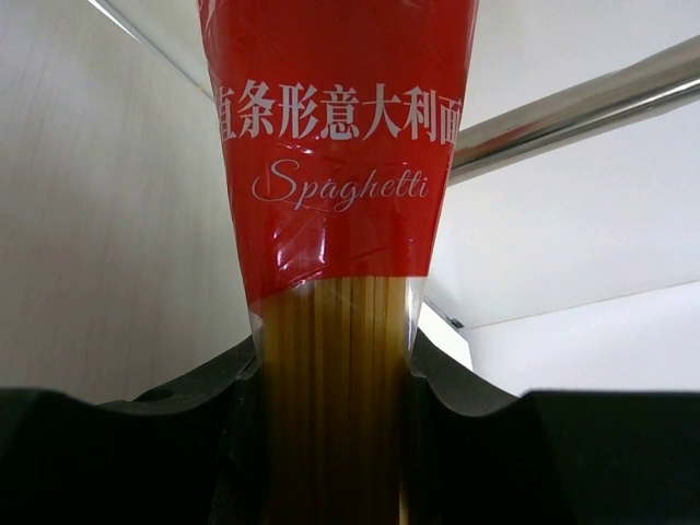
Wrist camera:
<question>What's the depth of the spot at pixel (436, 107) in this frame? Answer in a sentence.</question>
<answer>The camera is separated from the spot at pixel (436, 107) by 9.0 centimeters.</answer>
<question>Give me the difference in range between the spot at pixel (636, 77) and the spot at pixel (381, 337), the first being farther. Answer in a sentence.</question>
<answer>The distance from the camera to the spot at pixel (636, 77) exceeds that to the spot at pixel (381, 337) by 8.9 centimeters.</answer>
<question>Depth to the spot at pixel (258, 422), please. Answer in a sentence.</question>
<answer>The spot at pixel (258, 422) is at a depth of 8.5 centimeters.</answer>
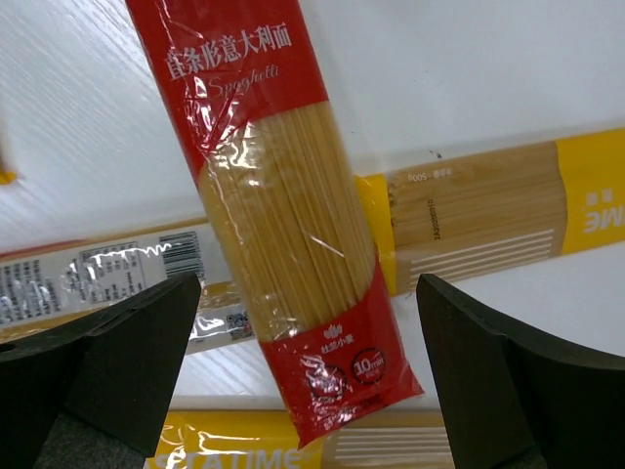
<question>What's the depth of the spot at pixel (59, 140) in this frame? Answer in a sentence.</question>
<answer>The camera is separated from the spot at pixel (59, 140) by 20.9 centimeters.</answer>
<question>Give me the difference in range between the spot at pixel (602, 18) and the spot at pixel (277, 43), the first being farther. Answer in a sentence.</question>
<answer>The distance from the camera to the spot at pixel (602, 18) exceeds that to the spot at pixel (277, 43) by 7.4 centimeters.</answer>
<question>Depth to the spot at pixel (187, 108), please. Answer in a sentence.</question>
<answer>The spot at pixel (187, 108) is at a depth of 18.3 centimeters.</answer>
